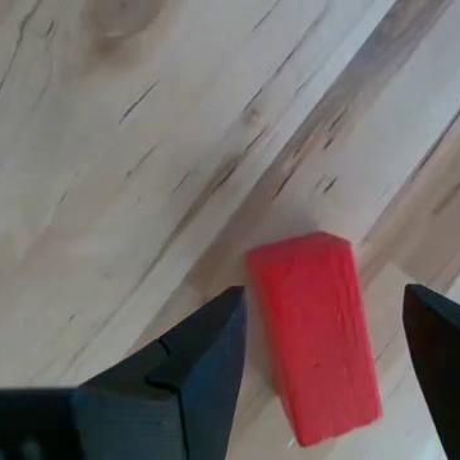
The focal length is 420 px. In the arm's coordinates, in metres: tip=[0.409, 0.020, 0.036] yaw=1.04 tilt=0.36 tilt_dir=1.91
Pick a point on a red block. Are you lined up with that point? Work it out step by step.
Red block: at (314, 335)
Going straight down, the gripper lands at: (316, 290)
Gap right in the image ≈ 0.000 m
Gap up in the image ≈ -0.014 m
Image right, in the arm's axes = (cos(yaw), sin(yaw)) = (cos(1.04), sin(1.04)) = (0.506, 0.862)
Image up, in the arm's axes = (-sin(yaw), cos(yaw)) = (-0.862, 0.506)
Move = gap right * image right + gap up * image up = 0.000 * (0.506, 0.862) + (-0.014) * (-0.862, 0.506) = (0.012, -0.007) m
Goal = tip + move = (0.409, 0.020) + (0.012, -0.007) = (0.421, 0.013) m
Length of the move = sqrt(0.012^2 + (-0.007)^2) = 0.014 m
Lined up (within 0.02 m)? 0.014 < 0.02, so yes
